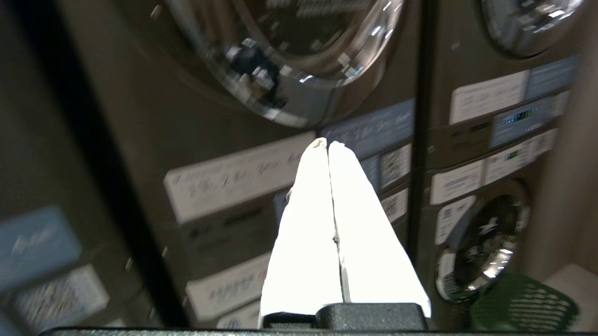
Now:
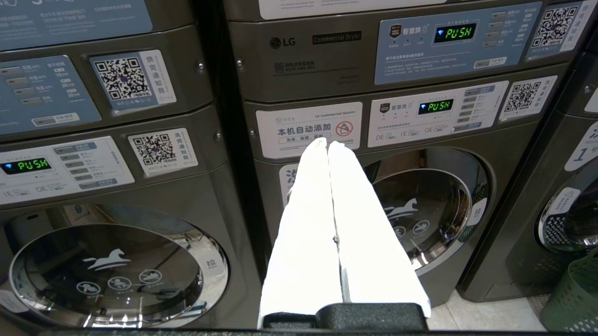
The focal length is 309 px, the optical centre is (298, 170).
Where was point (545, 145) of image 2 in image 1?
[418, 229]
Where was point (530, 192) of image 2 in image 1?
[422, 264]
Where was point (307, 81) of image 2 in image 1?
[226, 250]
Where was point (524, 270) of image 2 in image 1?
[444, 324]
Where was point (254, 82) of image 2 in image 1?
[180, 264]
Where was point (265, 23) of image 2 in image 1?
[183, 222]
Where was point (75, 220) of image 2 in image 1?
out of view
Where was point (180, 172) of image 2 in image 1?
out of view
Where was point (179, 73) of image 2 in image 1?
[109, 278]
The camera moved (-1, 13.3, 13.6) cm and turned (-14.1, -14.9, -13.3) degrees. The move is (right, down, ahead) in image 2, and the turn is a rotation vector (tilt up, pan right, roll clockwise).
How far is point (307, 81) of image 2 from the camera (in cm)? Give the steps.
Same point in image 1: (226, 250)
Lens distortion: small
Corrected for the turn = (226, 250) rotated by (14.1, 14.9, 13.3) degrees = (301, 163)
Parallax in y = 163 − 81 = 82 px
Pixels from centre = 163 − 170 = -7 px
Depth = (focal length × move down − pixels from centre × move ahead) / parallax = (309 × 13.3 − (-7) × 13.6) / 82 = (4109.7 − (-95.2)) / 82 = 4204.9 / 82 = 51.3 cm
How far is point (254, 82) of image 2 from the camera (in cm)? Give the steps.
Same point in image 1: (180, 264)
Lens distortion: small
Corrected for the turn = (180, 264) rotated by (14.1, 14.9, 13.3) degrees = (260, 164)
Parallax in y = 164 − 82 = 82 px
Pixels from centre = 164 − 170 = -6 px
Depth = (focal length × move down − pixels from centre × move ahead) / parallax = (309 × 13.3 − (-6) × 13.6) / 82 = (4109.7 − (-81.6)) / 82 = 4191.3 / 82 = 51.1 cm
